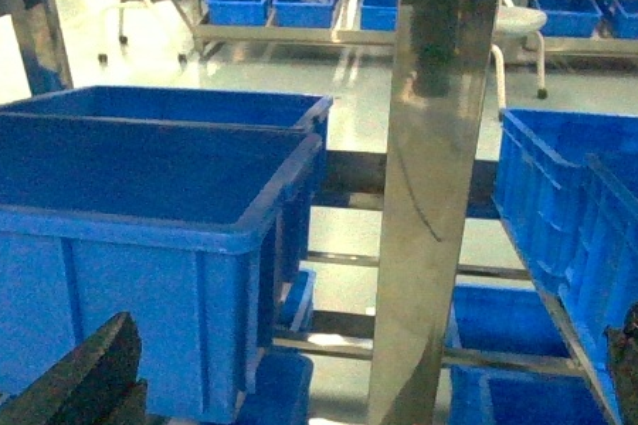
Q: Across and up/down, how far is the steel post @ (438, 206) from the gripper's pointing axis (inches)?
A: right by 1.7in and down by 2.5in
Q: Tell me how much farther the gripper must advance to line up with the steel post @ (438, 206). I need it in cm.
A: 15.0cm
